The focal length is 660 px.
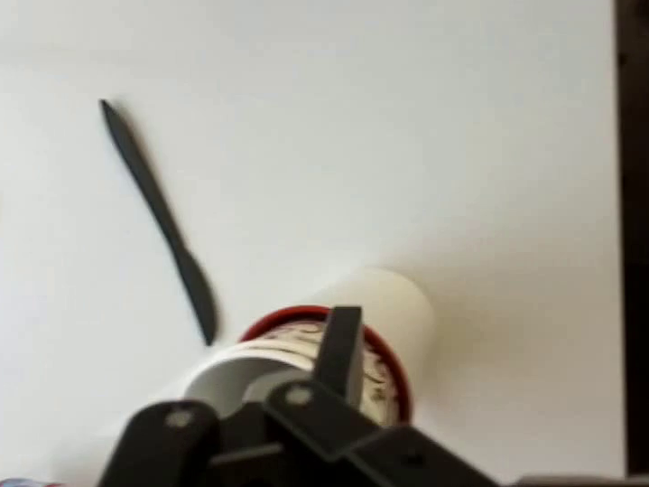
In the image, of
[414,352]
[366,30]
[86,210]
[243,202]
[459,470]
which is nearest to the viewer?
[459,470]

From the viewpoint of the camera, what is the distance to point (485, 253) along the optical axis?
0.370m

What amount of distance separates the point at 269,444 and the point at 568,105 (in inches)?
11.30

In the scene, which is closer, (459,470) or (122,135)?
(459,470)

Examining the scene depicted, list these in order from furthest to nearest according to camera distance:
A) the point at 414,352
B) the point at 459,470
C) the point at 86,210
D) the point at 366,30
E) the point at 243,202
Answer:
1. the point at 86,210
2. the point at 243,202
3. the point at 366,30
4. the point at 414,352
5. the point at 459,470

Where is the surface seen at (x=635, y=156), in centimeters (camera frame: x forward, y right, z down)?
(107.8, 52.9, -14.9)

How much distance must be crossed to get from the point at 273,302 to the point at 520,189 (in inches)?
6.57

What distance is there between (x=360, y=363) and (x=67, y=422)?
0.405 m

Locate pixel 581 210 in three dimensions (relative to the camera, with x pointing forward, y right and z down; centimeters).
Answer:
(34.8, 14.0, -1.8)

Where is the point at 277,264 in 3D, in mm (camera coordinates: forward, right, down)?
(415, -28, 13)

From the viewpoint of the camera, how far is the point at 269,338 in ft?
0.925

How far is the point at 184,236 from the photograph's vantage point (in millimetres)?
433

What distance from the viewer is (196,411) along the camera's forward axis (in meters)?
0.112

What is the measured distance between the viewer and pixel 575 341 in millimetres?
362

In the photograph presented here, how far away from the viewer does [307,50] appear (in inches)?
15.02

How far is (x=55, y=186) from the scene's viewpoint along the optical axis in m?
0.458

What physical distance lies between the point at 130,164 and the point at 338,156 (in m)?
0.135

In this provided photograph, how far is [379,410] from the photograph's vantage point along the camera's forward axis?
0.265 m

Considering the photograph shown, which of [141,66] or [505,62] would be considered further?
[141,66]

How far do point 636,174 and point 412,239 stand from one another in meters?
0.857

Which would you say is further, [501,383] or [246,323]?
[246,323]

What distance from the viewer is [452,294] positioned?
1.251 ft

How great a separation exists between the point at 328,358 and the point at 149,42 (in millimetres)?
333
